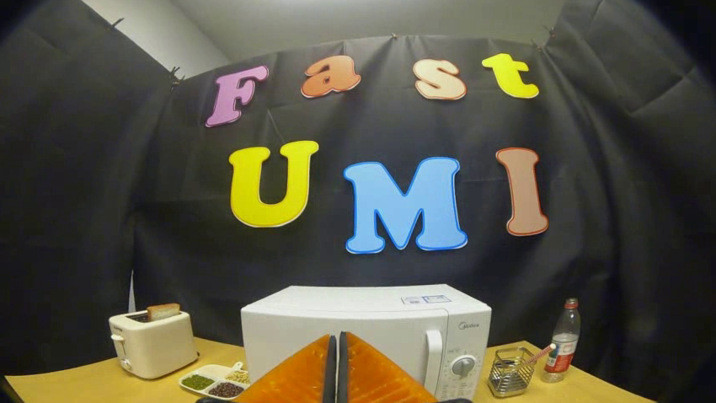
Please report the distance between the lens and the cream toaster at (152, 343). No need to be exact. Spell it out.

thirty-nine centimetres

Identify the one closer to the camera: the white microwave at (376, 325) or the surface at (111, 250).

the white microwave at (376, 325)

How much farther off is the surface at (219, 330) than the surface at (425, 301)? No need to be exact. Spell it out.

twenty-seven centimetres

Is the surface at (404, 23) farther from the camera than the surface at (248, 221), or is it the other way around?

the surface at (404, 23)

What is the distance between the camera and the surface at (322, 94)? No need to be exact. Spell it out.

ninety-two centimetres

